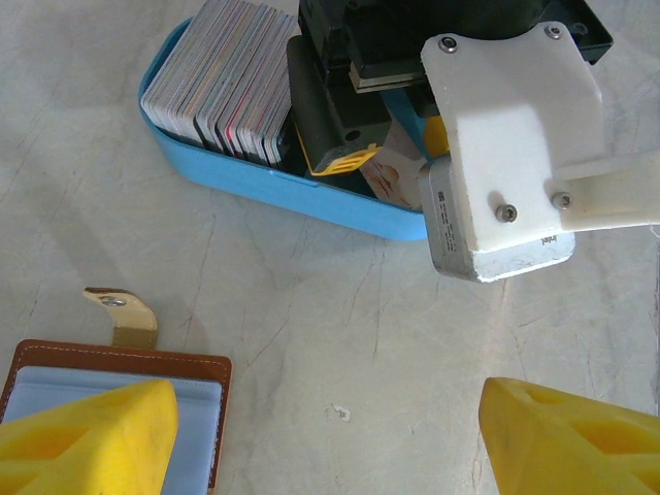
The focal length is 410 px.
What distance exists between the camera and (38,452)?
70 mm

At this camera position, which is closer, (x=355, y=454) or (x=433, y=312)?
(x=355, y=454)

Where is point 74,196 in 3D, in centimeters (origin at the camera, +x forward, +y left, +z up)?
(23.2, 14.4, 3.0)

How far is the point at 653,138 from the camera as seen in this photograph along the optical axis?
287mm

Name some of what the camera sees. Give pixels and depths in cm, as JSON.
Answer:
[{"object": "tabletop", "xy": [340, 310], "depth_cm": 22.2}, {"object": "blue tray", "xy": [259, 188], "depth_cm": 21.6}]

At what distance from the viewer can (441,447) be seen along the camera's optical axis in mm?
201

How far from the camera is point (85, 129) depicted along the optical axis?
9.82 inches

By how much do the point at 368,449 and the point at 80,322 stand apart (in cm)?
16.0

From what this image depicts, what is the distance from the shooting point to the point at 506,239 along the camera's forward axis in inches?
4.63

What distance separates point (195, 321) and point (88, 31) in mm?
222

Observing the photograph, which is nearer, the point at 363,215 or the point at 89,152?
the point at 363,215

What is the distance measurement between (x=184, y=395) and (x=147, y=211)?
106 millimetres

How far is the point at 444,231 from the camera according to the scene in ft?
0.428

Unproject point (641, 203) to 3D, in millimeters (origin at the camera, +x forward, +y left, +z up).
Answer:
(102, -81, 12)

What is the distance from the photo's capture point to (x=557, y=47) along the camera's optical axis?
0.418 ft

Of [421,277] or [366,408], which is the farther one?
[421,277]

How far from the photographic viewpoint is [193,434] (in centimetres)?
18.5

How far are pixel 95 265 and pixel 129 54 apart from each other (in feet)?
0.502
